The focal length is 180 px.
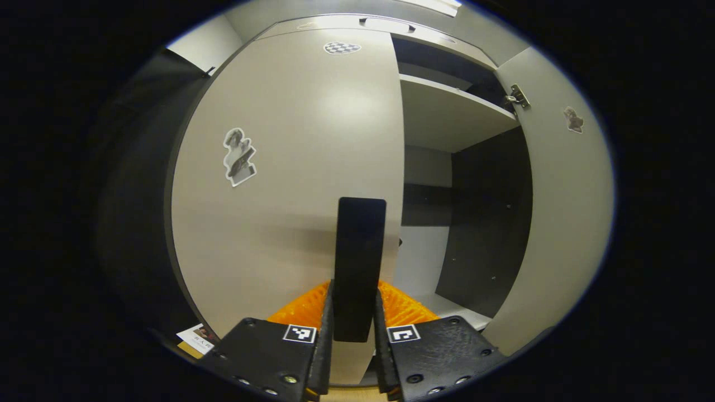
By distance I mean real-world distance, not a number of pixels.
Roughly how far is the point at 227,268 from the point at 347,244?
13.2 cm

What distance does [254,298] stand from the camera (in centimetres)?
13.6

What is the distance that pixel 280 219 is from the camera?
0.137 metres

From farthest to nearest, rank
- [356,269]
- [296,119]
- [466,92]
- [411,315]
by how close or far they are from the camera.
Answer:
1. [466,92]
2. [296,119]
3. [356,269]
4. [411,315]

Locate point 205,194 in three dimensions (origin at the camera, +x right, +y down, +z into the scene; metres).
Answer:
(-0.148, -0.010, 0.128)

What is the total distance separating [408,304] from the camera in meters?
0.092

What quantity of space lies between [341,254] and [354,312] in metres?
0.055

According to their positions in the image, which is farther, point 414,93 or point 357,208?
point 414,93

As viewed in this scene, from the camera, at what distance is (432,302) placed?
392 millimetres

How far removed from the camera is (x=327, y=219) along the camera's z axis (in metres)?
0.140

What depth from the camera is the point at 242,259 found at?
13.4 centimetres

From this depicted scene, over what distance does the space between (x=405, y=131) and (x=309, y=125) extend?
0.855 ft

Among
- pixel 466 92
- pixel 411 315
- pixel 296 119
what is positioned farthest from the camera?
pixel 466 92

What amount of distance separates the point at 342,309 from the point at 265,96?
22.7 centimetres

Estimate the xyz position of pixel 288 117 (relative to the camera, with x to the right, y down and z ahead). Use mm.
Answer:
(-61, -87, 135)

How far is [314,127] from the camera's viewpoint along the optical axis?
0.137 m

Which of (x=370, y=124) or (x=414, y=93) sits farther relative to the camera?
(x=414, y=93)

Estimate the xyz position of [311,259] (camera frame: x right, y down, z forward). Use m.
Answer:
(-0.037, 0.054, 0.140)

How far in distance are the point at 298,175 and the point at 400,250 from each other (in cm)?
38.8

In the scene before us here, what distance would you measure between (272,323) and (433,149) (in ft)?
1.610

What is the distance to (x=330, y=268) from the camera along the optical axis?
14.1 cm

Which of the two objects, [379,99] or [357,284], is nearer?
[357,284]

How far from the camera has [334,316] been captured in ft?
0.359
